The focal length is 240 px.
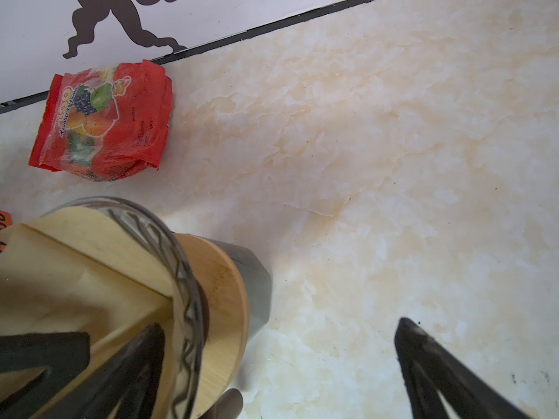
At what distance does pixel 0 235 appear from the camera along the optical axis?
0.097m

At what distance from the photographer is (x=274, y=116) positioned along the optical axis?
29.3cm

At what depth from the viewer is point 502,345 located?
19.5 cm

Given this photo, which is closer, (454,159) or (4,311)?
(4,311)

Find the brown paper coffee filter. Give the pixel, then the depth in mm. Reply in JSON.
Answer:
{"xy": [72, 261], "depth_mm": 110}

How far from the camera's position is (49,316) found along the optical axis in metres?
0.109

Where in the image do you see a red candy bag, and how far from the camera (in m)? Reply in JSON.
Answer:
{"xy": [101, 123], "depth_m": 0.287}

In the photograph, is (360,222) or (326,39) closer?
(360,222)

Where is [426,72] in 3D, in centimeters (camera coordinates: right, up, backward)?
(17.1, 15.0, -26.8)

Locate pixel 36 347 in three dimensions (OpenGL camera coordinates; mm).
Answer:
(-97, -52, -96)

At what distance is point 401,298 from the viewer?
0.711ft

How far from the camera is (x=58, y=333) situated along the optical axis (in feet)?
0.347

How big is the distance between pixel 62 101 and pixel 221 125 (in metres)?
0.220

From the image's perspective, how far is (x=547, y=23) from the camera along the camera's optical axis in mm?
256

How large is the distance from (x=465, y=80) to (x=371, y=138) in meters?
0.121

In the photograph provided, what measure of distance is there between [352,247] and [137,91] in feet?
1.003

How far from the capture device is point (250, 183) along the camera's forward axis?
275mm

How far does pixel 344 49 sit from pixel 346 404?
1.193 ft

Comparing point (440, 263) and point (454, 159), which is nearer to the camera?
point (440, 263)
